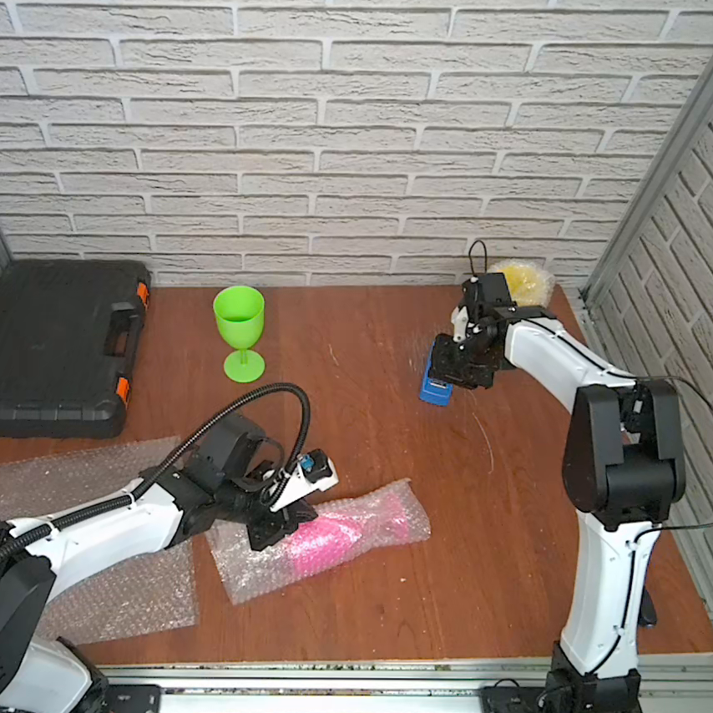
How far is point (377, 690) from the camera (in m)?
0.791
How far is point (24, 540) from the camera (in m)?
0.475
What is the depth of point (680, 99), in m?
0.953
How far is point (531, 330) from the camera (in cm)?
73.3
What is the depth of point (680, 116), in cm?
97.2
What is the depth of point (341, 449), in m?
1.006
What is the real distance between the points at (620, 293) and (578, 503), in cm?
74.1
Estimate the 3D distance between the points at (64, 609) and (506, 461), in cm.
70.9
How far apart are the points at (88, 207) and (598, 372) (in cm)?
88.9
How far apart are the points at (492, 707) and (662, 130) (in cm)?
91.8
